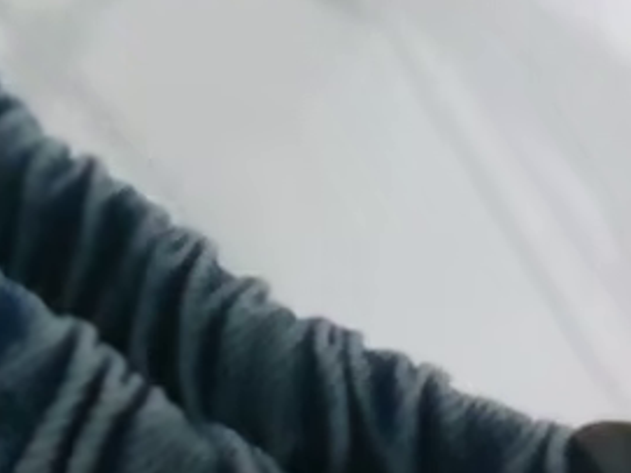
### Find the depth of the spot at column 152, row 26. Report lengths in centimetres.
38.2 cm.

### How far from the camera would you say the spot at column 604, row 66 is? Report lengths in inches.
19.1 in.

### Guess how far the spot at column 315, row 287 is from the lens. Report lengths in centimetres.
39.4 cm.

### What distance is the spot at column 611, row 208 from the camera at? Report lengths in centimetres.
47.3 cm.

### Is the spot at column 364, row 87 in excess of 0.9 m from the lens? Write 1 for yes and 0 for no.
0

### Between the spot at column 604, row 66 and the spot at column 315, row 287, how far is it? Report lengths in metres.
0.150 m.

